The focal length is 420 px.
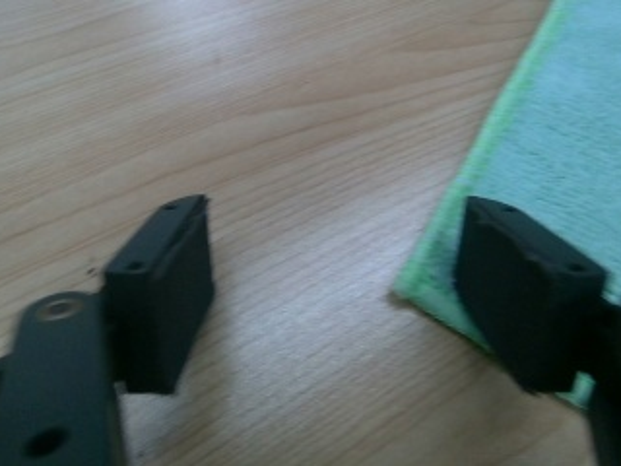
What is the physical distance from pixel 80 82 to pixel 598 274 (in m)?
0.148

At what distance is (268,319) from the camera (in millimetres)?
102

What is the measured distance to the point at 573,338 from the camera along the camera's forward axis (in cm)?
6.7

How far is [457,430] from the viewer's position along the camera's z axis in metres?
0.092

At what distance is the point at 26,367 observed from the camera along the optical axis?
0.055 metres

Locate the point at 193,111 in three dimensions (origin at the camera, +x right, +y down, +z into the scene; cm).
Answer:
(-3.7, -3.8, 13.1)

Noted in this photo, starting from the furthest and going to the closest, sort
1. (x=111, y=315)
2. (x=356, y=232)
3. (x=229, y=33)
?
1. (x=229, y=33)
2. (x=356, y=232)
3. (x=111, y=315)

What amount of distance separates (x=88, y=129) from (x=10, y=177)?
2.5 centimetres

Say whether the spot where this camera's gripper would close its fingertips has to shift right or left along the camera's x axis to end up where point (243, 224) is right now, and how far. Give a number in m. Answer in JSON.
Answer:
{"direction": "left", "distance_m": 0.022}

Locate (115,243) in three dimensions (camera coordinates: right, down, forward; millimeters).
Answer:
(-51, 3, 110)

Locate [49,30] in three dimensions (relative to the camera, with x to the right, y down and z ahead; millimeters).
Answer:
(-91, -71, 146)

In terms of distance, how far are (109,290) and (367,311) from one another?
60 millimetres

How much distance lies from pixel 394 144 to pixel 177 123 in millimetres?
66

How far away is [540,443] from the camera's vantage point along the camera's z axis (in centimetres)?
9.1

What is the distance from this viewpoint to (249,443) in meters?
0.090

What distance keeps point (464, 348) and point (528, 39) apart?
116mm

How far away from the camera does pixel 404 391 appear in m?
0.095

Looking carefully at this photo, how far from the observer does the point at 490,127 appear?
130 mm

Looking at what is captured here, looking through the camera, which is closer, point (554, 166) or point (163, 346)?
point (163, 346)

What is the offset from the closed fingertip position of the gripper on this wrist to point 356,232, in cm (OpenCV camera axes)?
(0.8, 0.4, 0.5)

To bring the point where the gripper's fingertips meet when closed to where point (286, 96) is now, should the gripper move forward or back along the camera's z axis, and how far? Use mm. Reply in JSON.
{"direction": "forward", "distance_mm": 27}

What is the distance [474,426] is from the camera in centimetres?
9.2

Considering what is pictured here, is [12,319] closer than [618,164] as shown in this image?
Yes

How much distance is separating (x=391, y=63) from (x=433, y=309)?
0.284ft

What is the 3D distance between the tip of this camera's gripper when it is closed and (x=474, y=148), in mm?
53

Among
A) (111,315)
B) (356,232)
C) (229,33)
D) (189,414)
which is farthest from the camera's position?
(229,33)

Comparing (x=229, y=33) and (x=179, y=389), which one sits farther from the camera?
(x=229, y=33)
